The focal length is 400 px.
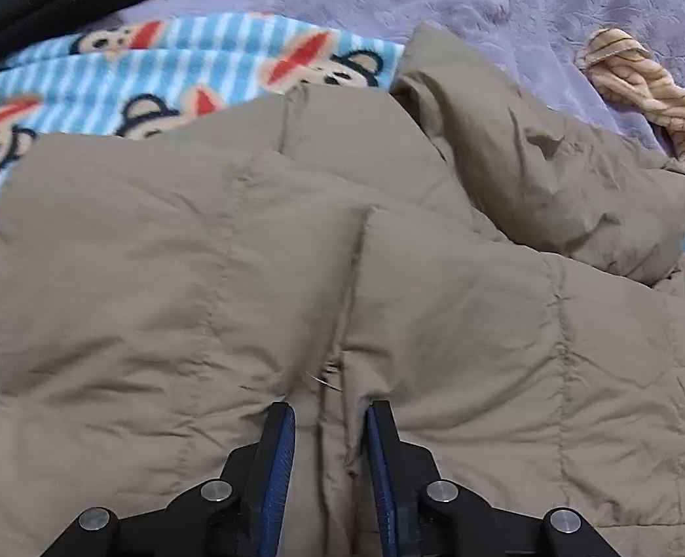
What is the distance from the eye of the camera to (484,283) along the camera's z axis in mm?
140

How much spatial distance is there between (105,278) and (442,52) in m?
0.199

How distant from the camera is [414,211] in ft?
0.515

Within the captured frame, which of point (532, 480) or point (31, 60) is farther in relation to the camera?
point (31, 60)

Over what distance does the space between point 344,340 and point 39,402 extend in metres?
0.103

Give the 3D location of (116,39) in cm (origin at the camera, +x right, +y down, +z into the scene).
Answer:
(-14.6, -16.2, 20.2)

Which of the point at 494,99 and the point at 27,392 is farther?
the point at 494,99

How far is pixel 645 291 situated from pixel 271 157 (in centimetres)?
20.3

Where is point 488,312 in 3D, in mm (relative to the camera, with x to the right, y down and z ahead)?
(52, 11, 138)

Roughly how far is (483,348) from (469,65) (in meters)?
0.156

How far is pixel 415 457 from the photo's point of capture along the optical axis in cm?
9.0

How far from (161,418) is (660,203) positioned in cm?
30.0

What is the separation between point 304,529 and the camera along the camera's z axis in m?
0.102

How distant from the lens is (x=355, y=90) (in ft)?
0.606

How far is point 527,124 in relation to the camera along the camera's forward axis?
182mm

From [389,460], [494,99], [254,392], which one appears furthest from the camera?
[494,99]

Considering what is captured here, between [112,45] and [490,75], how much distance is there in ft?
0.768

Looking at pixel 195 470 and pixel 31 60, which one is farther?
pixel 31 60

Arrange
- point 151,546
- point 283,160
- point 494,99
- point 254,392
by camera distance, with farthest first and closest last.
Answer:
1. point 494,99
2. point 283,160
3. point 254,392
4. point 151,546

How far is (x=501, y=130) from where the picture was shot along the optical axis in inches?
7.04

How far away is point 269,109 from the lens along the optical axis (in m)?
0.169

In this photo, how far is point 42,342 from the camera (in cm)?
10.4

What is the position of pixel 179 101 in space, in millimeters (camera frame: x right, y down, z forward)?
(-90, -101, 199)
